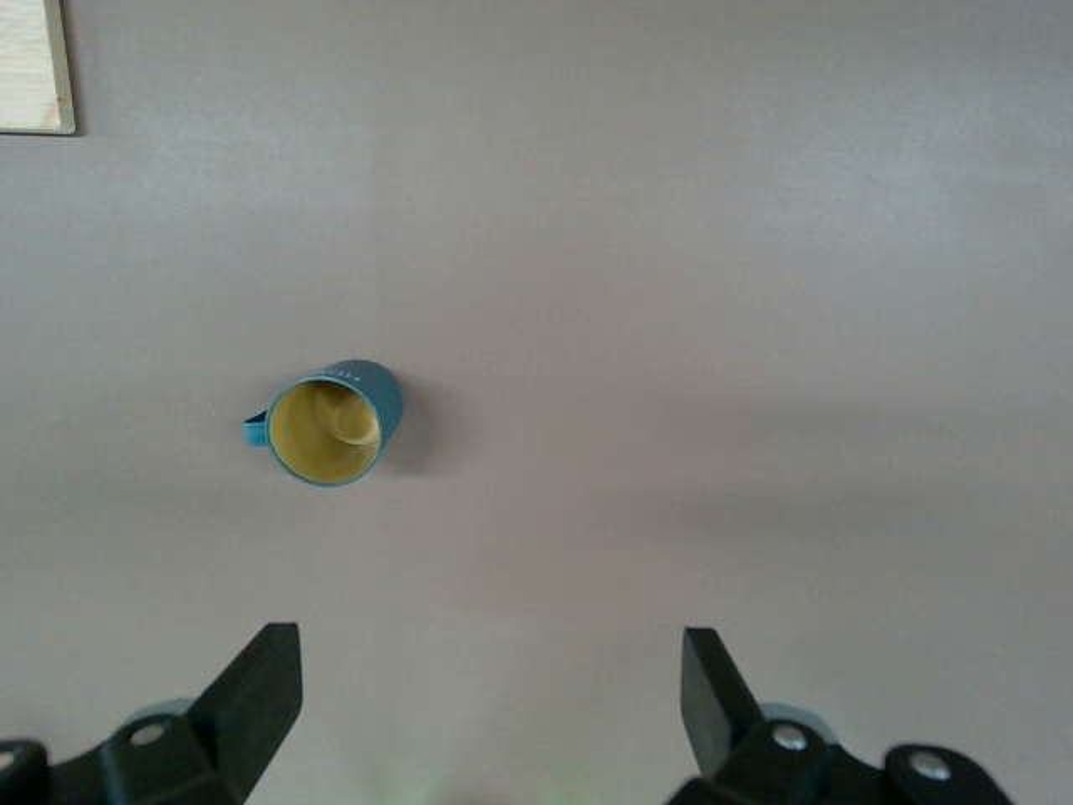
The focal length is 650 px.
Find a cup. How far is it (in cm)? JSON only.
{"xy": [329, 423], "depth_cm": 54.3}
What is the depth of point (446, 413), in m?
0.547
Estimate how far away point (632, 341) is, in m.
0.534
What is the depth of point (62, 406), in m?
0.540
